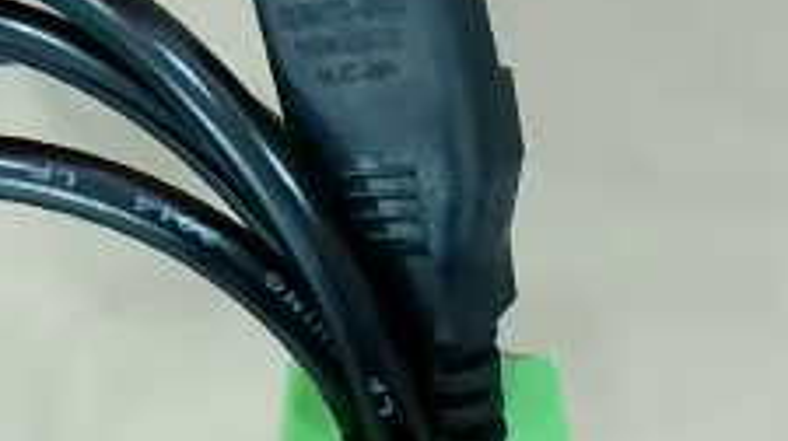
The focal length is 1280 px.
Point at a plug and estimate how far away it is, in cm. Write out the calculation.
Location: (397, 96)
Endpoints: (339, 216), (518, 167)
Size in pixels = √((518 − 339)² + (216 − 167)²) = 186 px
Physical size ≈ 1.8 cm
Depth = focal length × physical size ÷ size in pixels = 1280 × 1.8 ÷ 186 = 12.4 cm
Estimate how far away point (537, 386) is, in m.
0.135
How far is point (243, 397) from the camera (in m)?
0.289
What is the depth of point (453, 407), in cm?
12.6
